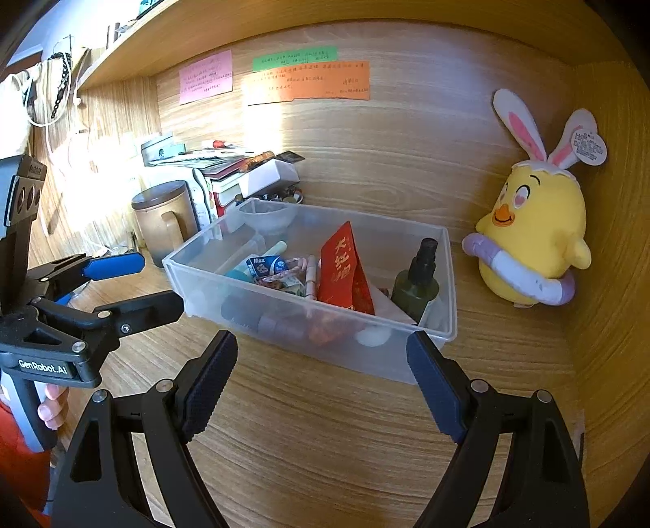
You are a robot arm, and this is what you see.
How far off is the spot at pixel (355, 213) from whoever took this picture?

28.3 cm

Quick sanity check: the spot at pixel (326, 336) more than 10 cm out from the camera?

yes

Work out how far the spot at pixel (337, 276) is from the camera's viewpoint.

23.9 cm

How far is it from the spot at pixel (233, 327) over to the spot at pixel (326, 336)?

10.7 cm

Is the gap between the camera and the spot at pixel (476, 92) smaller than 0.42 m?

yes

